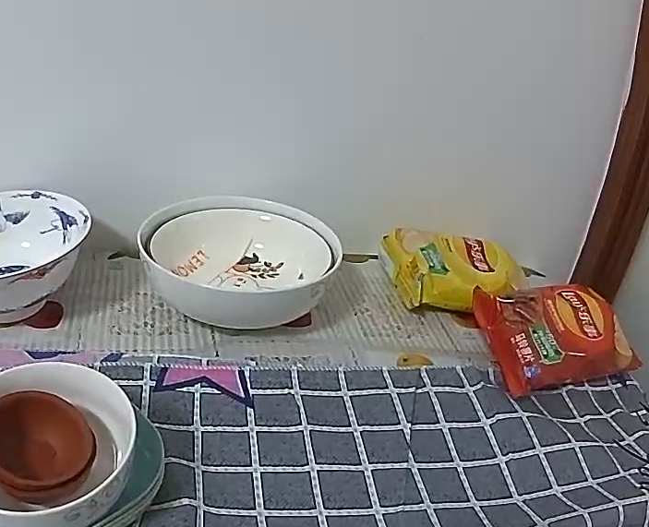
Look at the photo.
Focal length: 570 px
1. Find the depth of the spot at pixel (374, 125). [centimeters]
64.8
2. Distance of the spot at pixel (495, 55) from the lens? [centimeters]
64.2
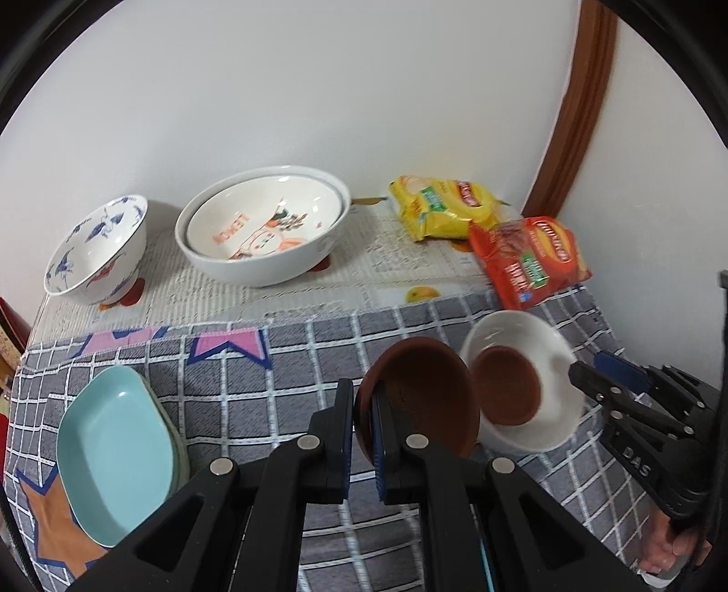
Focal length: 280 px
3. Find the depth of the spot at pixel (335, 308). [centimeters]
27.0
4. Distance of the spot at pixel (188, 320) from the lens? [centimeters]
25.8
